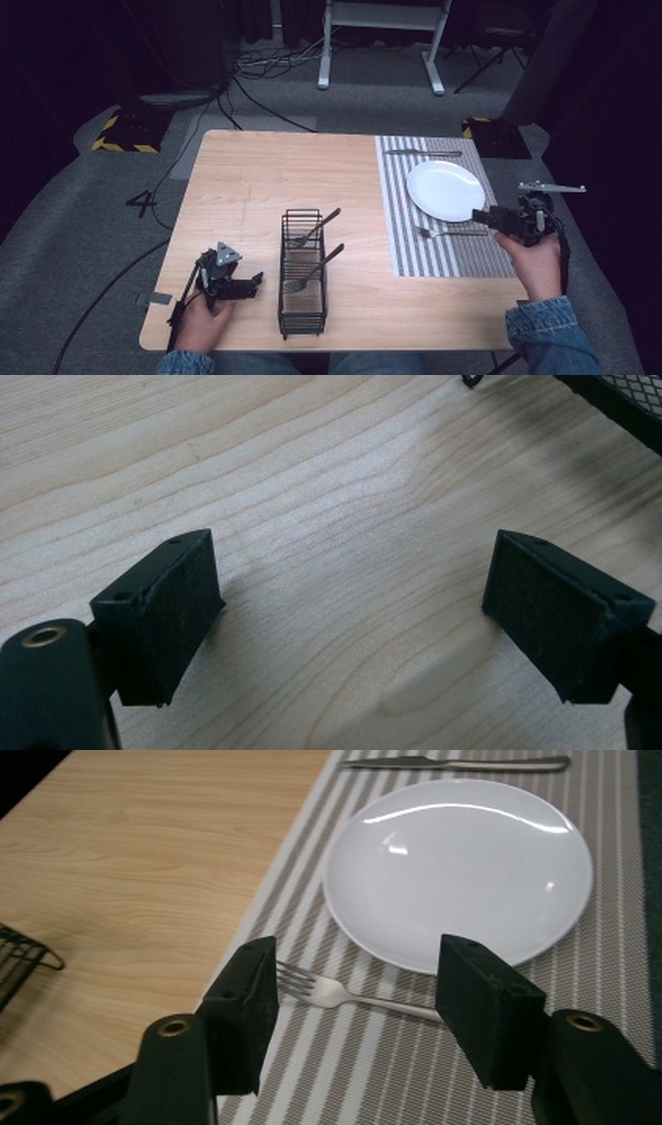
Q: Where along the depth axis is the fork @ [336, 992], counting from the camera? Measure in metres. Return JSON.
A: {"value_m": 0.255}
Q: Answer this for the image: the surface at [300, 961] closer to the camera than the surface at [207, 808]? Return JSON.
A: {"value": true}
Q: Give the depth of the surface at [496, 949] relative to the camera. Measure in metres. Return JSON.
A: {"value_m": 0.240}
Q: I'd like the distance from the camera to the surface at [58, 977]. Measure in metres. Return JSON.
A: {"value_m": 0.328}
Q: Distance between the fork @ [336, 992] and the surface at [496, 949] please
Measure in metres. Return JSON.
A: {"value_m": 0.119}
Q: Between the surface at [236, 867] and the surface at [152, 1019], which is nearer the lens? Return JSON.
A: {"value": "surface at [152, 1019]"}
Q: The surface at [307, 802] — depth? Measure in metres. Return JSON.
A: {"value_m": 0.377}
